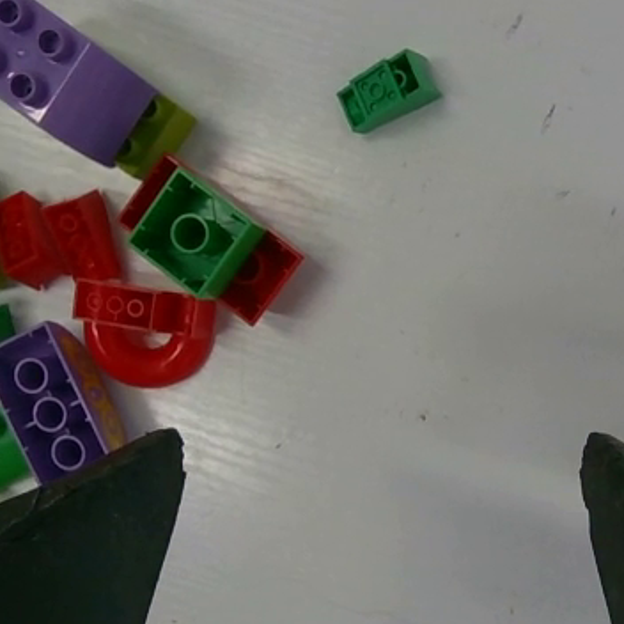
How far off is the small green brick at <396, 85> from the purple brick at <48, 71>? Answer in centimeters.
roughly 11.2 centimeters

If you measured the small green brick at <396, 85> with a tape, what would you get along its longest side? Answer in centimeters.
roughly 3.5 centimeters

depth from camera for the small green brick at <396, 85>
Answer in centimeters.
roughly 24.5 centimeters

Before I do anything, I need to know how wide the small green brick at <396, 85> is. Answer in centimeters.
roughly 1.9 centimeters

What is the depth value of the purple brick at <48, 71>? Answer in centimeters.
roughly 21.5 centimeters

